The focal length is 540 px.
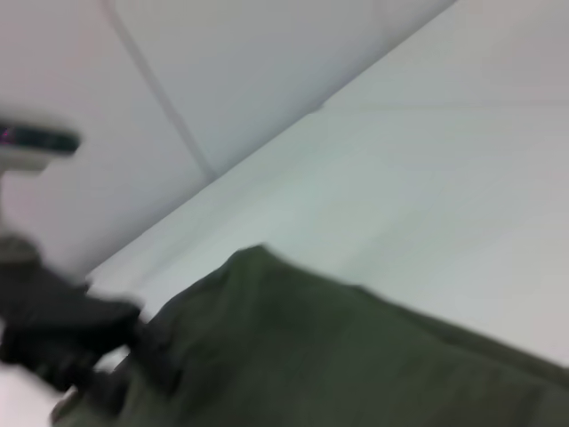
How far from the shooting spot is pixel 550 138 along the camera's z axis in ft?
1.492

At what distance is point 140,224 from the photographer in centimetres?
82.5

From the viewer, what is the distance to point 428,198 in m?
0.470

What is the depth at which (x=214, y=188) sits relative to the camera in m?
0.806

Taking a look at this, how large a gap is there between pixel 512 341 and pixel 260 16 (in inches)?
26.51

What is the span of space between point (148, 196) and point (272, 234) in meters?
0.324

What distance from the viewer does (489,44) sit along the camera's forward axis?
71.6cm

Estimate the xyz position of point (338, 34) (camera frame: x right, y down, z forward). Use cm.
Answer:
(8.1, -30.2, 90.0)

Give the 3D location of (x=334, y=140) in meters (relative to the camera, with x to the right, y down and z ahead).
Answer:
(0.060, -0.100, 0.712)

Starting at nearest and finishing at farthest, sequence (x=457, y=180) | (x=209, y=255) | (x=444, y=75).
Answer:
1. (x=457, y=180)
2. (x=209, y=255)
3. (x=444, y=75)

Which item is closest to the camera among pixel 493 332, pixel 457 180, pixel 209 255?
pixel 493 332

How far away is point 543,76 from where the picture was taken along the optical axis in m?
0.559

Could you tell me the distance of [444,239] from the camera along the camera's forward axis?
409 mm

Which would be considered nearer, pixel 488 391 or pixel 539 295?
pixel 488 391

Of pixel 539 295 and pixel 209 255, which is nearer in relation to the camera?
pixel 539 295

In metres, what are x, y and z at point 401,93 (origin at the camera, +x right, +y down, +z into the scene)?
(0.151, -0.166, 0.732)

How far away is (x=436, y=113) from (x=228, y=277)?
0.317 metres

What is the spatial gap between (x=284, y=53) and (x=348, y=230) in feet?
1.530

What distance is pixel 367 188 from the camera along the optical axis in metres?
0.547

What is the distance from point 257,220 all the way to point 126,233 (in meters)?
0.287

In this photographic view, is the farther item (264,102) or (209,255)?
(264,102)

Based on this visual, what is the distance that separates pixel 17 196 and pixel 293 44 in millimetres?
469

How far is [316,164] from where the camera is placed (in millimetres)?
676
